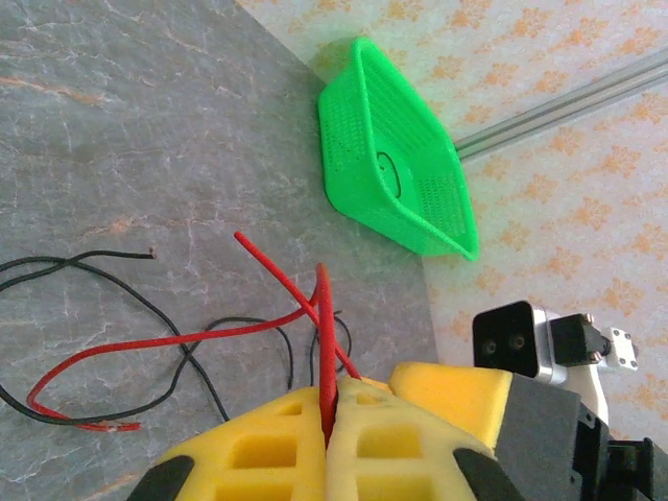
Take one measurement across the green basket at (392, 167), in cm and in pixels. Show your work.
Actual size ≈ 32.3 cm
Opposite edges: (359, 39), (411, 250)
Apparent size = √((411 − 359)² + (250 − 39)²) = 217 px
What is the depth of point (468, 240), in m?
0.73
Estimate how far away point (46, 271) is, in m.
0.25
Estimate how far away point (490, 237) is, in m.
0.76
